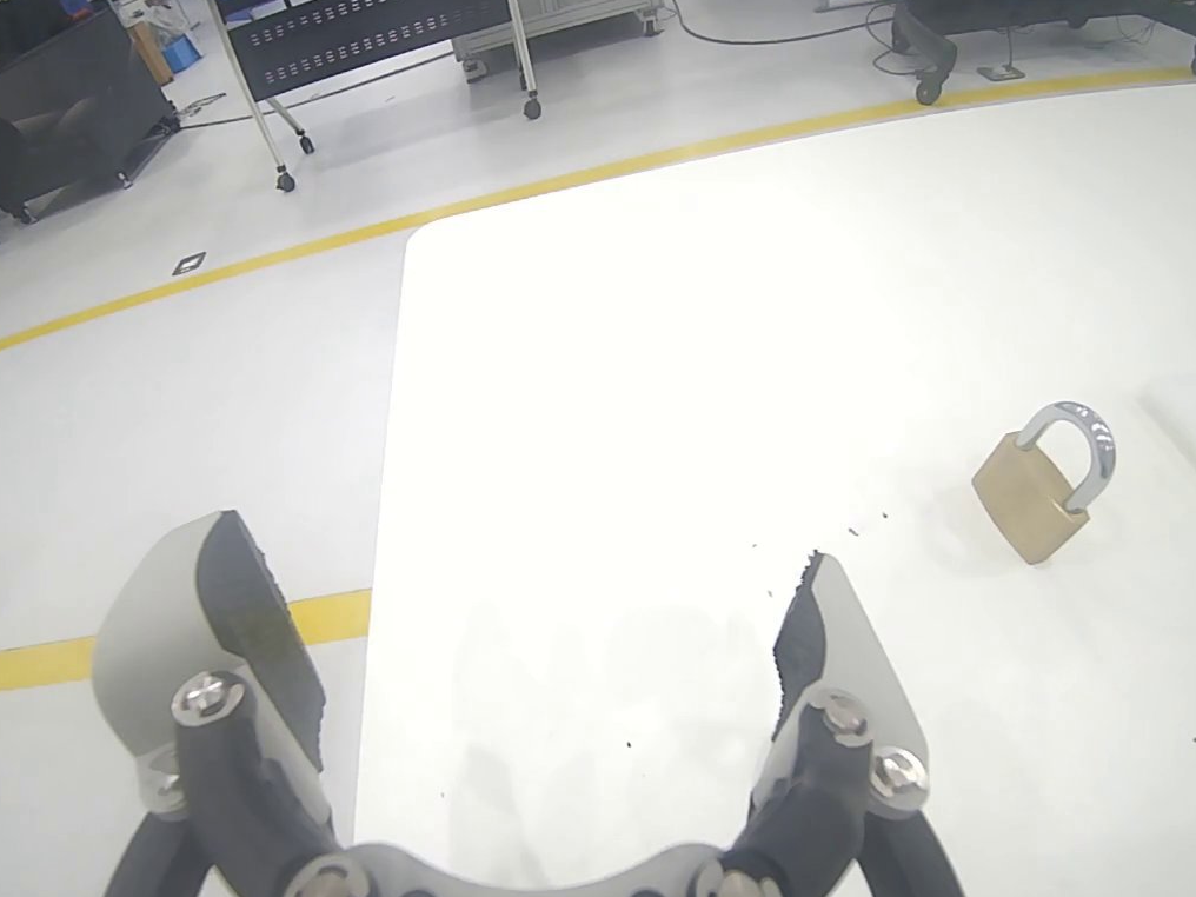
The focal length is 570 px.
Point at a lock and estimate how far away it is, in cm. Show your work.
Pixel: (1036, 491)
Opposite edges: (996, 526), (1105, 423)
Size in the image = √((1105 − 996)² + (526 − 423)²) = 150 px
Actual size ≈ 5.5 cm
Depth = focal length × actual size ÷ size in the image = 570 × 5.5 ÷ 150 = 20.9 cm
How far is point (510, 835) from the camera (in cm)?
21.4
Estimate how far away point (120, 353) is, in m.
1.82
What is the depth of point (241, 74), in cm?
196.4
